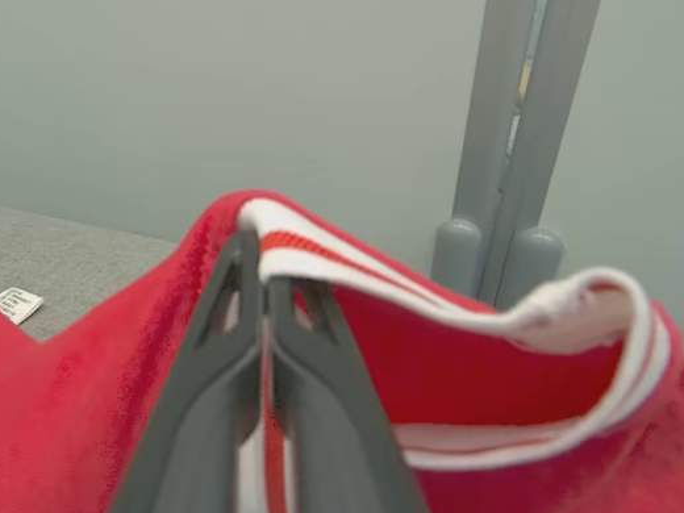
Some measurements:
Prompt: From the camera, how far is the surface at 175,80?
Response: 58.1 centimetres

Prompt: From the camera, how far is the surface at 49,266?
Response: 33.4 centimetres

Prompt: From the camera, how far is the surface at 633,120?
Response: 52.2 centimetres

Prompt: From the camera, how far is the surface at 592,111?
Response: 52.4 centimetres

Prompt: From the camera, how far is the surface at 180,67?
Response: 57.2 centimetres

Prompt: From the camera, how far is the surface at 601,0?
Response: 47.6 centimetres

